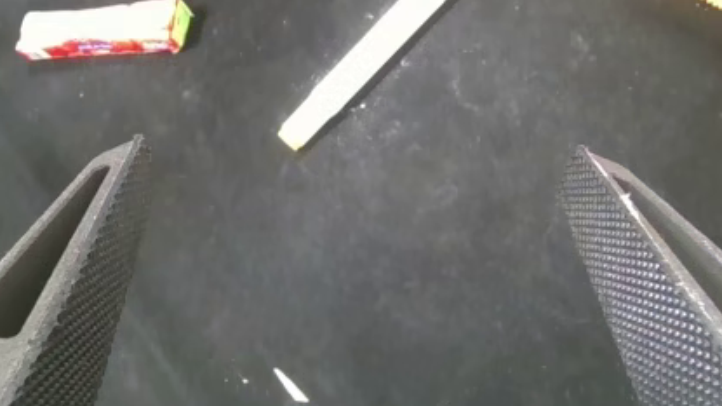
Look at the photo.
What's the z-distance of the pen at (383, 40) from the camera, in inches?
I'd estimate 12.2 in.

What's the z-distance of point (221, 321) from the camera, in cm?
Approximately 29.8 cm.

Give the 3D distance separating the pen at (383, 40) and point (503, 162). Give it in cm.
roughly 9.4 cm

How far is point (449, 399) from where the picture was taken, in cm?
That's 26.2 cm.

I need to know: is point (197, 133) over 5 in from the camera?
Yes.

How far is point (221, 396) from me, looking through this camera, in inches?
Point (221, 396) sits about 11.3 in away.

